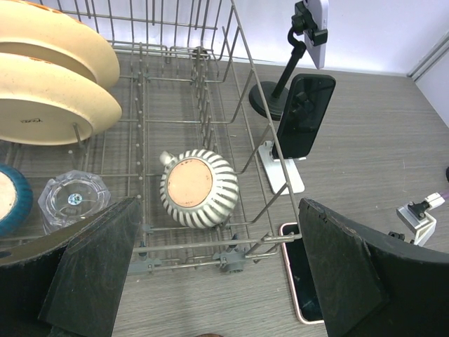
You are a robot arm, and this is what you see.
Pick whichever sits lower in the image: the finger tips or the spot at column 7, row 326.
the spot at column 7, row 326
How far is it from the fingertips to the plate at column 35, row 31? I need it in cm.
31.2
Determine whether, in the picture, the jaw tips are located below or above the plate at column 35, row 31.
below
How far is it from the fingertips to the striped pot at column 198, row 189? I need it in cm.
17.3
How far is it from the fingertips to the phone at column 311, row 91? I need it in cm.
32.6
